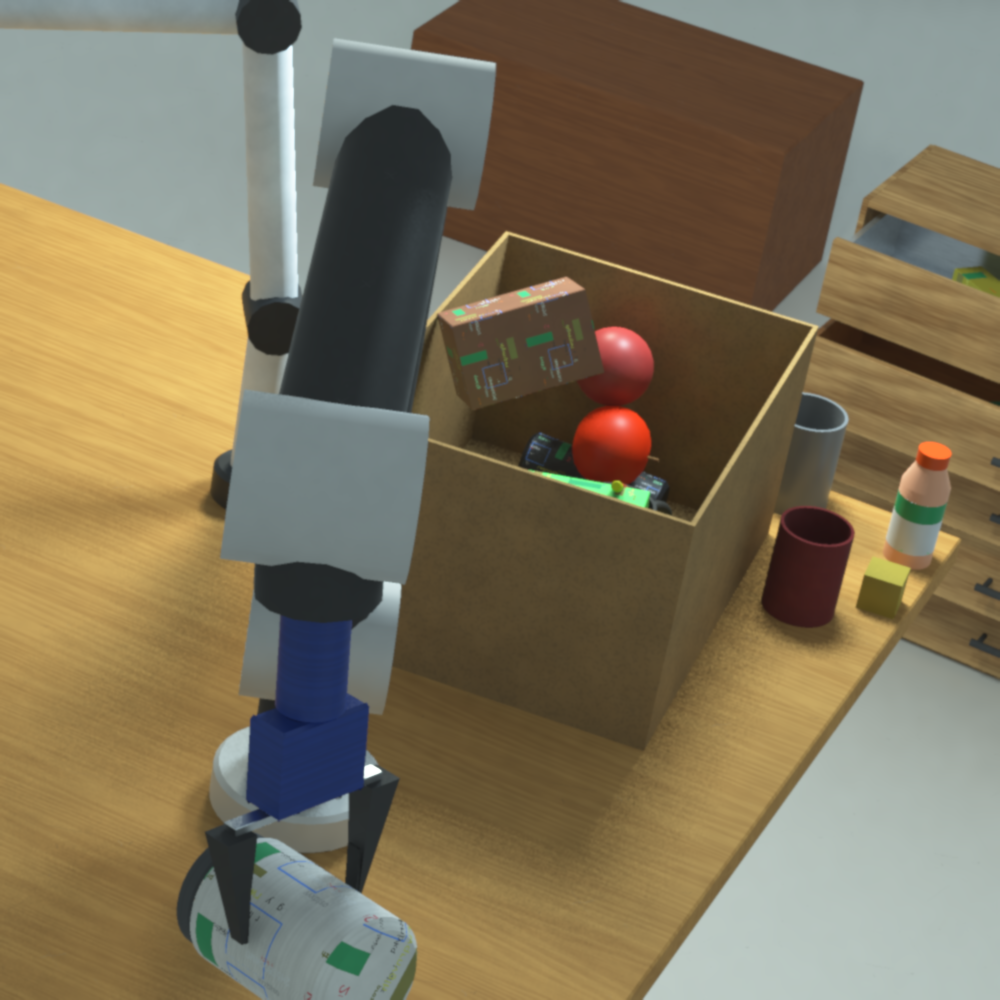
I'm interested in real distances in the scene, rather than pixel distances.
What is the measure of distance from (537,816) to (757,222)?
2619 millimetres

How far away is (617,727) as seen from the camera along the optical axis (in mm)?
2618

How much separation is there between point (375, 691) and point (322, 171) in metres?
0.446

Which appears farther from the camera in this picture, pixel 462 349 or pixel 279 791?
pixel 462 349

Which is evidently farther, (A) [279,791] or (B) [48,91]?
(B) [48,91]

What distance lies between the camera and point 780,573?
2.809 m

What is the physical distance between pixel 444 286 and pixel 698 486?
87.25 inches

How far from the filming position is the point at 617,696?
260.4 cm

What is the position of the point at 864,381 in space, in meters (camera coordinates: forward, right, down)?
(4.105, 0.471, -0.153)

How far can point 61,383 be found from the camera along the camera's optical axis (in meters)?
2.979

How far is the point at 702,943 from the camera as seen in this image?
3.778 metres

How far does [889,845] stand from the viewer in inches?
157.86

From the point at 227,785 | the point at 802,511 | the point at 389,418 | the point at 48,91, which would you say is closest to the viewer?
the point at 389,418

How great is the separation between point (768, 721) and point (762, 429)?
248 mm

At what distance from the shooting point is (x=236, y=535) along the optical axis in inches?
72.02

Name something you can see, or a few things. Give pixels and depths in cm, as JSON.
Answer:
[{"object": "bottle", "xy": [919, 508], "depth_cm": 290.6}, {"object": "box", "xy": [520, 343], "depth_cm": 270.0}]

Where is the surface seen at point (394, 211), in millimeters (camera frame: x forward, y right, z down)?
(2005, -67, -182)

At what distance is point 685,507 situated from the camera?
296.4 cm
